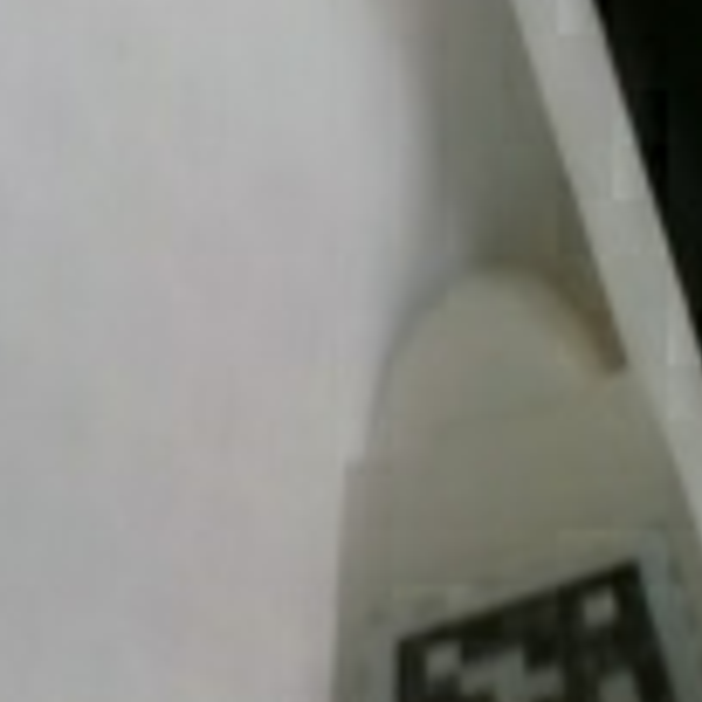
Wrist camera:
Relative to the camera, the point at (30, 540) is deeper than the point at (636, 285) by 1.6 inches.
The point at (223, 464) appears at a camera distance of 5.4 inches.
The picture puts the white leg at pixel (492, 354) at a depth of 4.7 inches.
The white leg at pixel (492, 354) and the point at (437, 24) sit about 0.9 inches from each other.
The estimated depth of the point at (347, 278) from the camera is 5.2 inches.
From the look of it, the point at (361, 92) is 5.1 inches from the camera.
